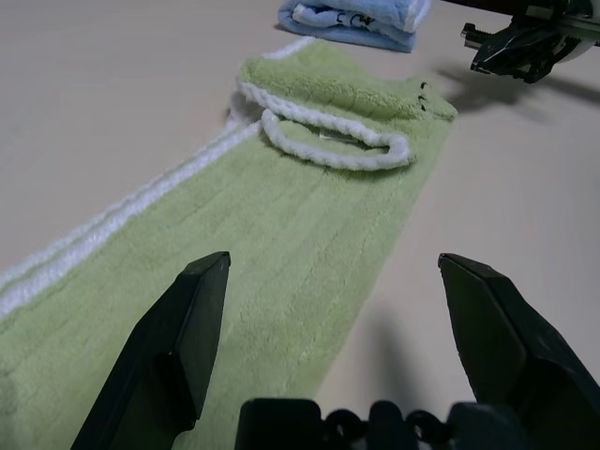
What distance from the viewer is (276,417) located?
6.2cm

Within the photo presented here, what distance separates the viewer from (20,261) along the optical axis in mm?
167

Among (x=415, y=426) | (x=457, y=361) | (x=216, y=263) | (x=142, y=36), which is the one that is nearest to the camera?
(x=415, y=426)

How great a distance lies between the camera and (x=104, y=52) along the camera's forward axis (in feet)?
1.133

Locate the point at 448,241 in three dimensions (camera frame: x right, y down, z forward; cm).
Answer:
(8.4, 0.7, 20.9)

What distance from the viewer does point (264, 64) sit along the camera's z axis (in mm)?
241

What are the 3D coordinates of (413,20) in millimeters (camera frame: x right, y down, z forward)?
(125, -230, 403)

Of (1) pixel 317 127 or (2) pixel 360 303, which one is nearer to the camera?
(2) pixel 360 303

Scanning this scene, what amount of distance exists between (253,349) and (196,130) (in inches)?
6.94

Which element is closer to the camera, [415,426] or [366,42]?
[415,426]

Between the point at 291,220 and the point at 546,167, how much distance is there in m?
0.217

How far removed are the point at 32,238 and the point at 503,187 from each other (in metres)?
0.282

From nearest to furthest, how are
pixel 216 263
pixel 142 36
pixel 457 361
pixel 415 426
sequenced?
pixel 415 426 → pixel 216 263 → pixel 457 361 → pixel 142 36

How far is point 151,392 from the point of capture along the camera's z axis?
0.241 feet

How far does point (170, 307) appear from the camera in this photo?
0.089m

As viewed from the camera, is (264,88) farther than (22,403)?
Yes

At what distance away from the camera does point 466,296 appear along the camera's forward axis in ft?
0.339

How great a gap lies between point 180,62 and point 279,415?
360 millimetres

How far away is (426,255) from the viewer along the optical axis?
19.9 cm

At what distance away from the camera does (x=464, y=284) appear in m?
0.104

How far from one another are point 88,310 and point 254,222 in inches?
3.21

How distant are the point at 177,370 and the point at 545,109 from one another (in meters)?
0.418

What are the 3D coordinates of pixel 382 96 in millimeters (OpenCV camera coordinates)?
(50, -81, 223)
